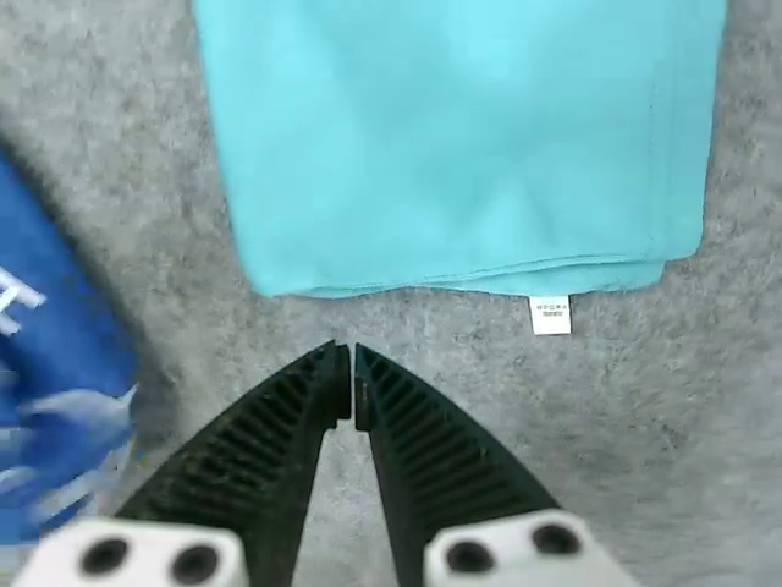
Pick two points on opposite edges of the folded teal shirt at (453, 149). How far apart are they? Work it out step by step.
Physical size: about 16.7 cm
Edge pixels: (216, 149), (709, 149)
Size in the image = 709 - 216 = 493 px
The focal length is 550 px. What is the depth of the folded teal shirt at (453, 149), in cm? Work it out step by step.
Distance = focal length * physical size / size in the image = 550 * 16.7 / 493 = 18.6 cm
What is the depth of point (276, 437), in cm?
10.3
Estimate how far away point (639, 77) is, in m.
0.176
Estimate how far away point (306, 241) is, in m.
0.202
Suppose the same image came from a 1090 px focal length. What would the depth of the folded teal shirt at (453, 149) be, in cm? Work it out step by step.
Distance = focal length * physical size / size in the image = 1090 * 16.7 / 493 = 36.9 cm
